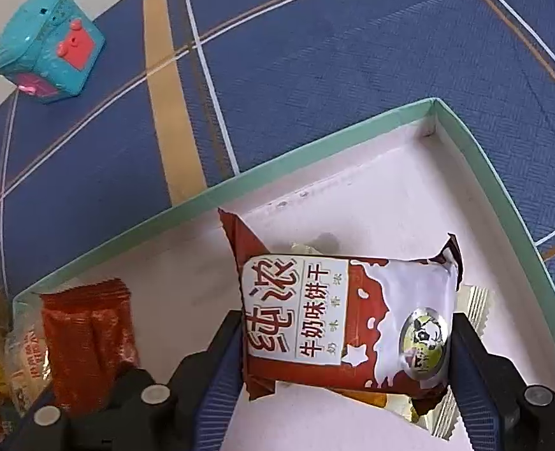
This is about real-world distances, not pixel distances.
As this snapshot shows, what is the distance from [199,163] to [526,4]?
0.239 meters

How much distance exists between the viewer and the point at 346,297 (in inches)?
4.27

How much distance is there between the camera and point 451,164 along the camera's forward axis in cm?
17.7

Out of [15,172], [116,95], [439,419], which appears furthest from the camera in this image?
[15,172]

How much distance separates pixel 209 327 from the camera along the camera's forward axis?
0.199 m

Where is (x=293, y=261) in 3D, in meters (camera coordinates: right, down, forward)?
(0.005, 0.011, 0.116)

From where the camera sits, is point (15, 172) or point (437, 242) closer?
point (437, 242)

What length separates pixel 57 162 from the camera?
0.950 feet

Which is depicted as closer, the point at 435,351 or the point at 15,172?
the point at 435,351

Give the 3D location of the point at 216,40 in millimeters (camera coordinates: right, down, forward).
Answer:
(-48, -133, 262)

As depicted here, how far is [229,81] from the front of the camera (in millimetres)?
245

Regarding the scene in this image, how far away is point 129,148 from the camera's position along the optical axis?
0.851 ft

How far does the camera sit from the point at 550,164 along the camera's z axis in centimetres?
16.2

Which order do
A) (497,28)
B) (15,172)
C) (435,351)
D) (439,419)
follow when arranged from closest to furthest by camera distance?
1. (435,351)
2. (439,419)
3. (497,28)
4. (15,172)

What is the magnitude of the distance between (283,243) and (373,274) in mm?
93

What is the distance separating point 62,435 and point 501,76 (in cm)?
24.5

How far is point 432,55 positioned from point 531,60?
0.200 ft

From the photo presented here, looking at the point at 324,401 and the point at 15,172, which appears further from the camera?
the point at 15,172

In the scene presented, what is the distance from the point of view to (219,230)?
212mm

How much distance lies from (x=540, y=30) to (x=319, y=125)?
6.16 inches

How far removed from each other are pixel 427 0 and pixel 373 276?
0.207 meters

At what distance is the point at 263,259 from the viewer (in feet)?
0.385

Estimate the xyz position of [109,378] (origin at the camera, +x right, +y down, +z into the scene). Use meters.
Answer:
(-0.068, 0.059, 0.137)
